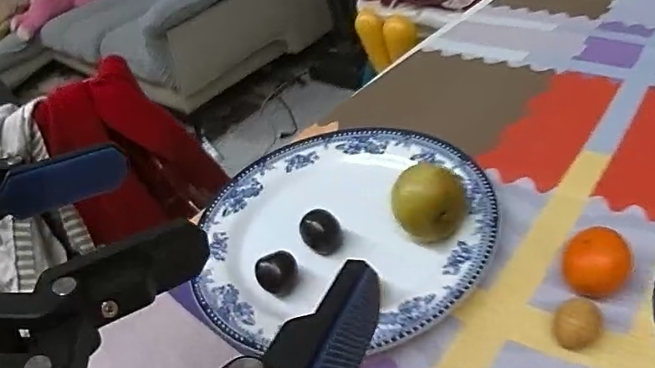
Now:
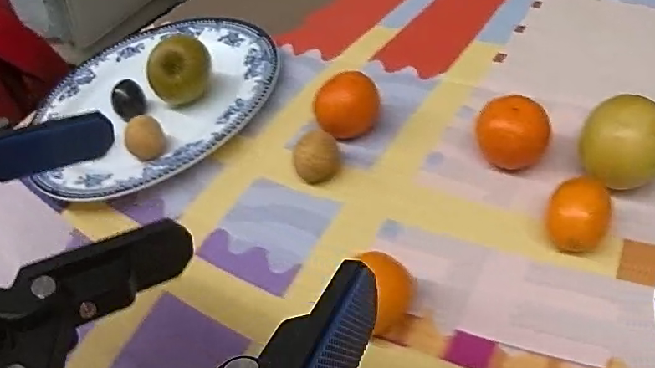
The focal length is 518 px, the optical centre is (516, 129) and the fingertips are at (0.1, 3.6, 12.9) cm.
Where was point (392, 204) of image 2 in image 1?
out of view
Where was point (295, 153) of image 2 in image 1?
[556, 319]
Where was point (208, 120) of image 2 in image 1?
[433, 269]
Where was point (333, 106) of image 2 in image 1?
[593, 270]
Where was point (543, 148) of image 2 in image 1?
out of view
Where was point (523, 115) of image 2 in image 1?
out of view
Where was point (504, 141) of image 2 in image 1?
out of view
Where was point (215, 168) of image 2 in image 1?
[451, 327]
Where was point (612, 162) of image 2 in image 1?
out of view
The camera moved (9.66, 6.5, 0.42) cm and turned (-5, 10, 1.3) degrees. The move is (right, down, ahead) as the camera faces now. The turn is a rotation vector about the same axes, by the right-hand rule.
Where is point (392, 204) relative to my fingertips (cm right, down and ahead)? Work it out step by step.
Same point in image 1: out of view, so can't triangulate
Estimated depth ≈ 25.7 cm
Right of the camera ≈ -6.3 cm
Down from the camera ≈ 3.8 cm
From the fingertips = (right, down, depth) - fingertips = (-6.3, 3.8, 25.7) - (0.1, 3.6, 12.9) = (-6.4, 0.2, 12.8) cm
Between the fingers? no
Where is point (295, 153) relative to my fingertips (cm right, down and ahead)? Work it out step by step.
Same point in image 1: (556, 319)
Lens distortion: too large to triangulate
Estimated depth ≈ 25.9 cm
Right of the camera ≈ -11.8 cm
Down from the camera ≈ 1.3 cm
From the fingertips = (right, down, depth) - fingertips = (-11.8, 1.3, 25.9) - (0.1, 3.6, 12.9) = (-11.9, -2.3, 13.0) cm
Between the fingers? no
